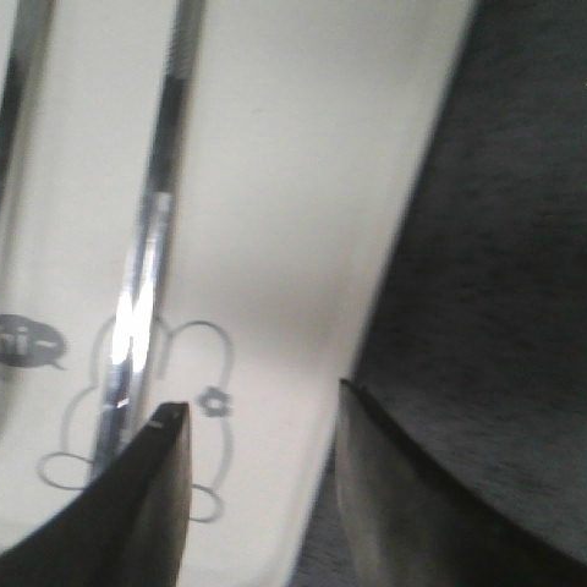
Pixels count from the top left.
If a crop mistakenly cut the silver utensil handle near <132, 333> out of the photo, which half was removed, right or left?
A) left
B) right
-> A
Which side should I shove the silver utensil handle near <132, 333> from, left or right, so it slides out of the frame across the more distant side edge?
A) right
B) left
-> B
